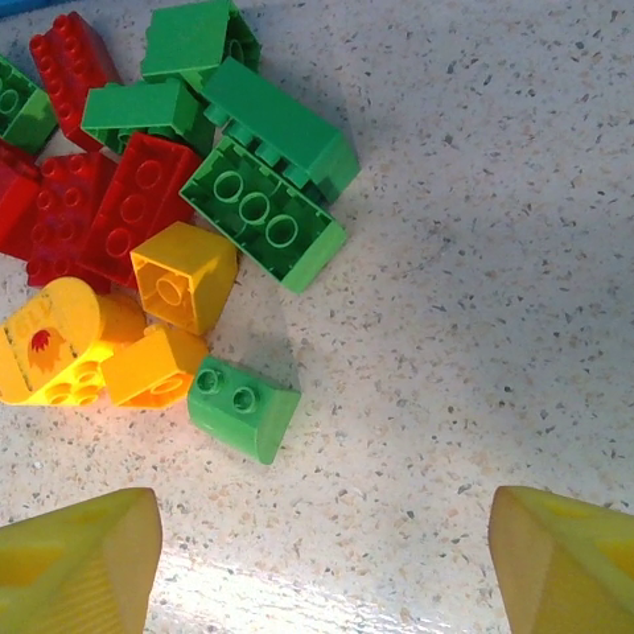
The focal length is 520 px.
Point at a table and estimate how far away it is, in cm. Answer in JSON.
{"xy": [579, 263], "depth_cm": 18.3}
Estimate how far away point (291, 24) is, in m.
0.24
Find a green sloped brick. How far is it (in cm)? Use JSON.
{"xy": [242, 407], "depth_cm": 18.1}
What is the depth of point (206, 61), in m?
0.21
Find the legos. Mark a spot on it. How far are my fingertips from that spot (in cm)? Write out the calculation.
Where the fingertips would meet: at (323, 514), depth ≈ 9.3 cm
Legos: at (156, 198), depth ≈ 22.1 cm
Forward = object depth − fingertip depth = 22.1 − 9.3 = 12.8 cm
Right of the fingertips ≈ -7.0 cm
Down from the fingertips ≈ -8.8 cm
Total distance = √(forward² + right² + down²) = √(12.8² + (-7.0)² + (-8.8)²) = 17.0 cm
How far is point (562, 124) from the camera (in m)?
0.19
